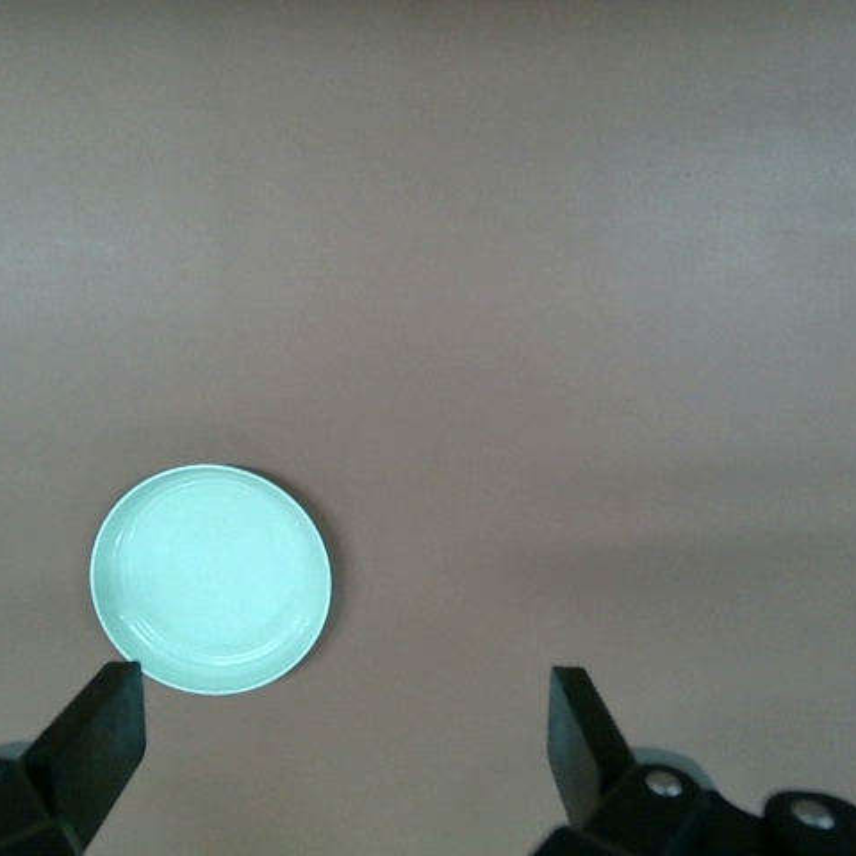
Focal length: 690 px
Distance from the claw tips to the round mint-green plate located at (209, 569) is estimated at 0.450 meters.
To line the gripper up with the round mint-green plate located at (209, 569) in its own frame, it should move 0.145 meters to the left and 0.106 meters down.
